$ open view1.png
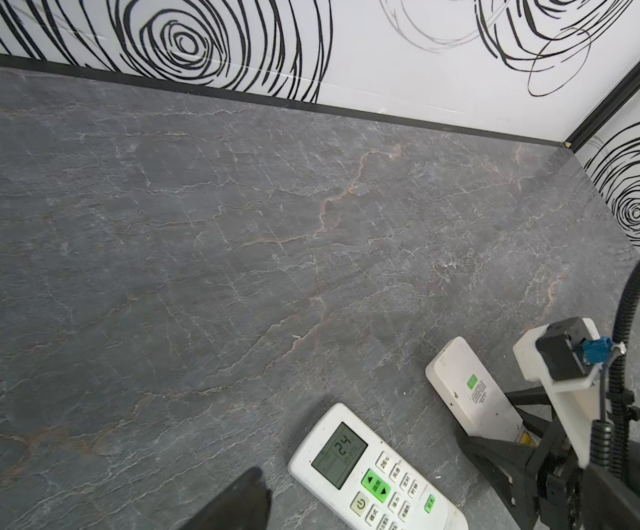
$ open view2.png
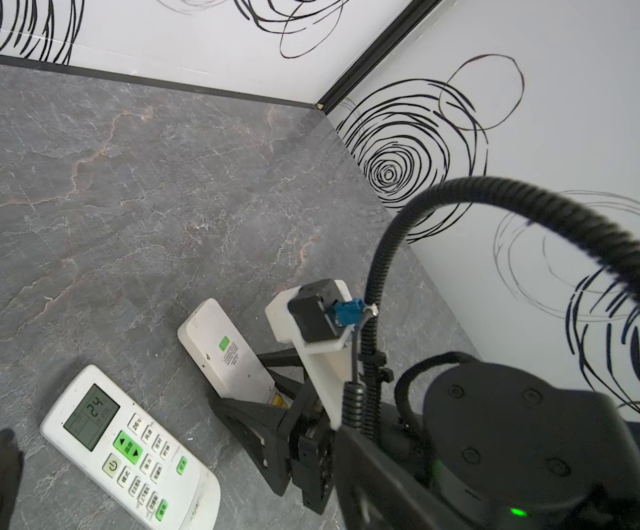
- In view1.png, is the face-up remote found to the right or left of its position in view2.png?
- right
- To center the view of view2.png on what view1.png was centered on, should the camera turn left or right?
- left
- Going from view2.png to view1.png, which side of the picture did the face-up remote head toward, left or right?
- right
